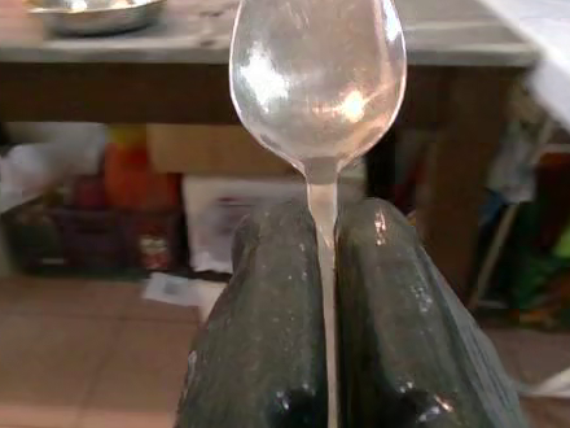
the spot at [150, 283] z distance from camera: 1251 mm.
the spot at [353, 66] depth (from camera): 116 mm.
farther from viewpoint the spot at [553, 389] vs the spot at [165, 152]: The spot at [165, 152].
the spot at [267, 318] depth estimate: 63 mm.
